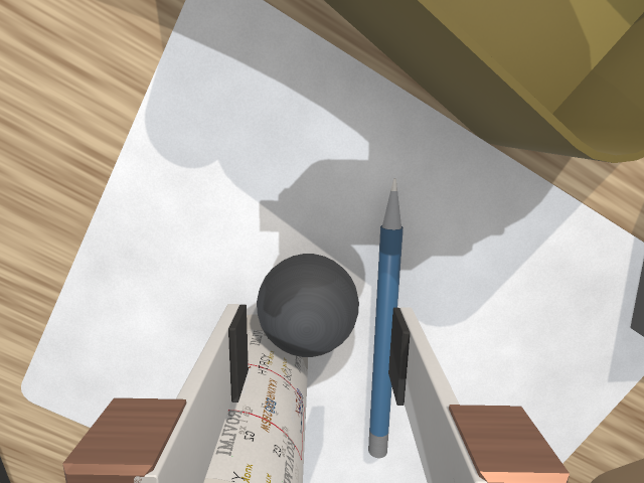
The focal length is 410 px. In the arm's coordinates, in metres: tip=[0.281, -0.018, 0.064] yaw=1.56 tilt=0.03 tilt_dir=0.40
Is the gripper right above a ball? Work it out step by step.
Ball: at (307, 305)
Going straight down, the gripper lands at: (319, 302)
Error right in the picture ~ -0.004 m
Error up in the picture ~ 0.000 m
Picture right, in the arm's axes = (cos(yaw), sin(yaw)) = (cos(1.56), sin(1.56)) = (0.011, 1.000)
Picture up, in the arm's axes = (-sin(yaw), cos(yaw)) = (-1.000, 0.011)
Move = error right * picture right + error up * picture up = -0.004 * (0.011, 1.000) + 0.000 * (-1.000, 0.011) = (0.000, -0.004) m
Goal = tip + move = (0.281, -0.018) + (0.000, -0.004) = (0.281, -0.022) m
Distance to move = sqrt(0.000**2 + (-0.004)**2) = 0.004 m
Lined up (within 0.02 m)? 0.004 < 0.02, so yes
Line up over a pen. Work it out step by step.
Pen: at (384, 322)
Going straight down, the gripper lands at: (319, 302)
Error right in the picture ~ 0.031 m
Error up in the picture ~ -0.024 m
Picture right, in the arm's axes = (cos(yaw), sin(yaw)) = (cos(1.56), sin(1.56)) = (0.011, 1.000)
Picture up, in the arm's axes = (-sin(yaw), cos(yaw)) = (-1.000, 0.011)
Move = error right * picture right + error up * picture up = 0.031 * (0.011, 1.000) + (-0.024) * (-1.000, 0.011) = (0.024, 0.031) m
Goal = tip + move = (0.281, -0.018) + (0.024, 0.031) = (0.305, 0.013) m
Distance to move = sqrt(0.024**2 + 0.031**2) = 0.039 m
Already lined up (within 0.02 m)? 0.039 >= 0.02, so no
